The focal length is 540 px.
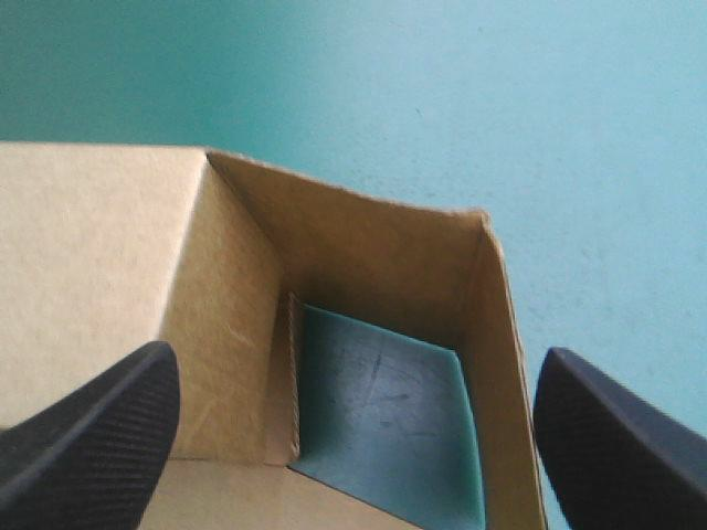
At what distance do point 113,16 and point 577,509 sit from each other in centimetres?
50.4

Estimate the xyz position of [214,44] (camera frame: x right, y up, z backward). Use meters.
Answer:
(-0.113, 0.160, -0.451)

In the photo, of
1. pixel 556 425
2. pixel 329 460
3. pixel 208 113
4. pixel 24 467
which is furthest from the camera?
pixel 208 113

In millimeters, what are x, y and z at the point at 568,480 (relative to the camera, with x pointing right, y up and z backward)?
(42, -47, -106)

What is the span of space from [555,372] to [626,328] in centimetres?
26.8

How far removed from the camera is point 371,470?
32.8cm

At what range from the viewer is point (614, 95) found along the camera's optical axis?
1.316ft

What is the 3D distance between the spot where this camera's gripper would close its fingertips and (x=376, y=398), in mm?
230

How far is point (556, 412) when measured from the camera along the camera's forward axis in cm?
11.1

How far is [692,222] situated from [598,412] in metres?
0.327

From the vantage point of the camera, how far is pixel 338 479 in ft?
1.075

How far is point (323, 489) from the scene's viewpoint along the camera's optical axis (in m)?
0.326

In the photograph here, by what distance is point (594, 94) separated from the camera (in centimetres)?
40.3

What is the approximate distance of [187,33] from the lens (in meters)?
0.458

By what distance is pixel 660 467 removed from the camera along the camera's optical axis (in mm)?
78

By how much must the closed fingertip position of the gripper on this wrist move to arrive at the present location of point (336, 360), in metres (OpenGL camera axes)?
(-0.011, -0.046, -0.230)

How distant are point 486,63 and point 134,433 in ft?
1.278

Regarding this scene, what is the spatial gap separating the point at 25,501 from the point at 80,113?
432 millimetres

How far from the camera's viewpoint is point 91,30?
0.467 meters

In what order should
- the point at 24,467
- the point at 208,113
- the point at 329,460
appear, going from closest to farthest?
the point at 24,467
the point at 329,460
the point at 208,113

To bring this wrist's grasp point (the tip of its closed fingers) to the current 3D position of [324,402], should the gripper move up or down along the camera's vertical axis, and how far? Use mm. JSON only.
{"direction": "down", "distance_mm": 71}

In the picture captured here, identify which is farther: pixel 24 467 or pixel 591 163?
pixel 591 163

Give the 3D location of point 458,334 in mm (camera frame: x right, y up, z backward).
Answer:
(61, -54, -313)

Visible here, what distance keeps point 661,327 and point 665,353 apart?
0.054 feet

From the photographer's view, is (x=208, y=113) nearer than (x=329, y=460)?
No

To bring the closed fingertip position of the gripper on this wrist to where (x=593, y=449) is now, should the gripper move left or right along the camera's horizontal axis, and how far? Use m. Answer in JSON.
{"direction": "right", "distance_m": 0.041}
